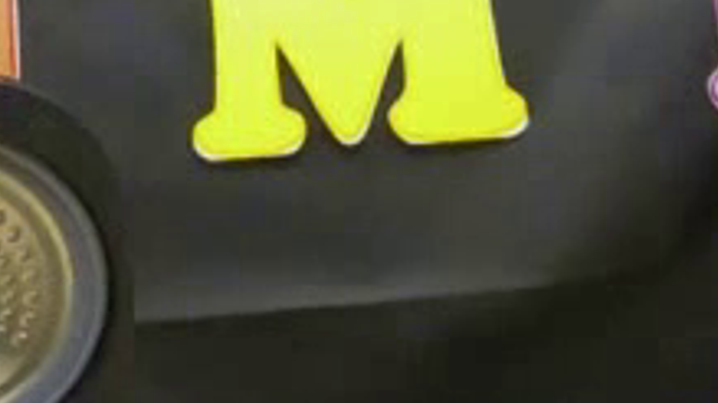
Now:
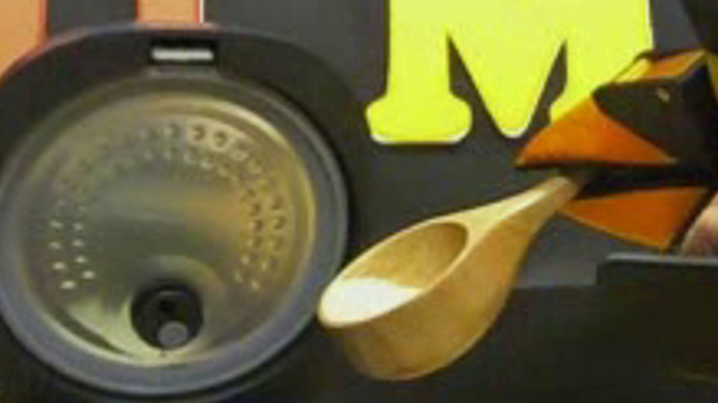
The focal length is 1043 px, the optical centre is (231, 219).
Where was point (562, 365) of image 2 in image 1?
[412, 380]
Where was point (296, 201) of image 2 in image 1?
[48, 251]
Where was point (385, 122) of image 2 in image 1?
[214, 140]
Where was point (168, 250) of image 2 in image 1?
out of view
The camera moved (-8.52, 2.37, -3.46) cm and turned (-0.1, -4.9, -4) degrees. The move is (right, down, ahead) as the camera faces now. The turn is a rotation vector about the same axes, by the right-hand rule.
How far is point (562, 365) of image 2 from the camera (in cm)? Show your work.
In image 1: (412, 380)
Lens distortion: too large to triangulate
Estimated depth ≈ 106.0 cm
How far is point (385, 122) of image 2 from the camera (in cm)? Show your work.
In image 1: (214, 140)
Lens distortion: too large to triangulate
Estimated depth ≈ 107.9 cm
